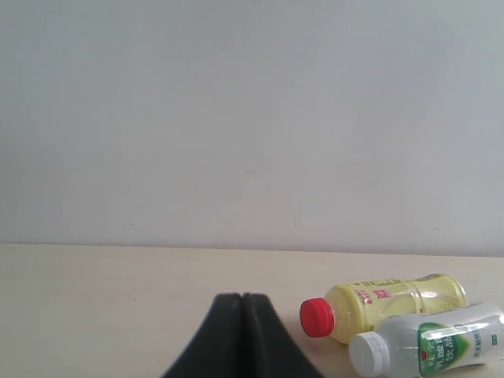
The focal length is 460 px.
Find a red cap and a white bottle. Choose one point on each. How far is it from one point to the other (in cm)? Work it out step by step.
Red cap: pixel (316, 317), depth ≈ 49.1 cm
White bottle: pixel (408, 348), depth ≈ 43.6 cm
Offset across the image ≈ 7.8 cm
Depth offset = 49.1 - 43.6 = 5.5 cm
Distance = sqrt(offset across the image^2 + depth offset^2) = sqrt(7.8^2 + 5.5^2) = 9.5 cm
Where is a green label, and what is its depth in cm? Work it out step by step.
Pixel: (442, 348)
Opposite edges: (443, 325), (445, 369)
Apparent size = sqrt((445 - 443)^2 + (369 - 325)^2) = 44 px
Actual size ≈ 4.1 cm
Distance = focal length * actual size / apparent size = 460 * 4.1 / 44 = 42.9 cm
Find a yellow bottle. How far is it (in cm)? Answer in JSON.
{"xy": [350, 310], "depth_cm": 48.9}
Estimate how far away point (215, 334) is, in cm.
9.3
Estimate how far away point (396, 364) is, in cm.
43.4
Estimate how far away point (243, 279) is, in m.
0.632
